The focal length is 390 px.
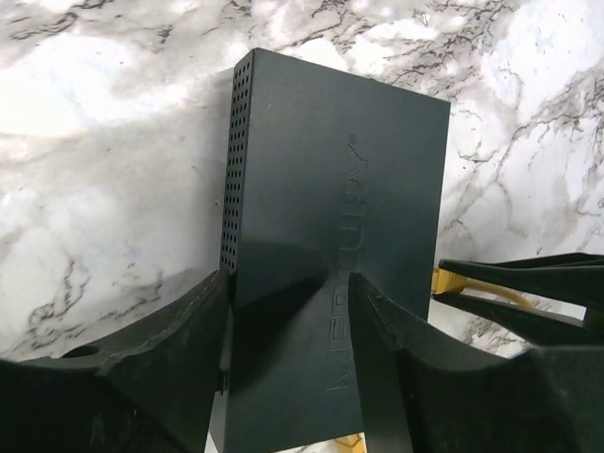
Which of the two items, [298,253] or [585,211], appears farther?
[585,211]

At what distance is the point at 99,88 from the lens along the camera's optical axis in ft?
0.46

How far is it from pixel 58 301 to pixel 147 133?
0.07 meters

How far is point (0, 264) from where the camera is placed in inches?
5.28

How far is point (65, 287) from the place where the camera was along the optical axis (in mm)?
144

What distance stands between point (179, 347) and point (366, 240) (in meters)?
0.10

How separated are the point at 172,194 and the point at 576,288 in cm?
17.0

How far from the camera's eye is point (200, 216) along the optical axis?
6.44 inches

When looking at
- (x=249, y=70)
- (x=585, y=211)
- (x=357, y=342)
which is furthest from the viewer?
(x=585, y=211)

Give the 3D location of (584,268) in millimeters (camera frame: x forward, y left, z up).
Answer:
(155, -116, -17)

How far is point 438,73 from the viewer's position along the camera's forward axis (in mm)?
212

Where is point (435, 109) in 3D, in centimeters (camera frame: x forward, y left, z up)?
(17.7, -6.1, 5.4)

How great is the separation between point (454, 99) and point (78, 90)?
0.614 ft

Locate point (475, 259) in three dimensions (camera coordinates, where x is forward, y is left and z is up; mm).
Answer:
(248, -112, -21)

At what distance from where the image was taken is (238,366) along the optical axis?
0.14 metres

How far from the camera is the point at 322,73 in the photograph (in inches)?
5.89

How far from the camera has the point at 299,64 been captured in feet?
0.48

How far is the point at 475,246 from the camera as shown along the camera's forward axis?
0.807ft

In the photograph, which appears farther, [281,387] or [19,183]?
[281,387]

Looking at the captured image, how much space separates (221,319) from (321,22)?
13.7 cm

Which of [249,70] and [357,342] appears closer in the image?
[357,342]

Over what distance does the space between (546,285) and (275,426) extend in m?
0.13

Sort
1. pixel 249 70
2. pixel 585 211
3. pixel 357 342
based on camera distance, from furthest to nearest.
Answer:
pixel 585 211
pixel 249 70
pixel 357 342
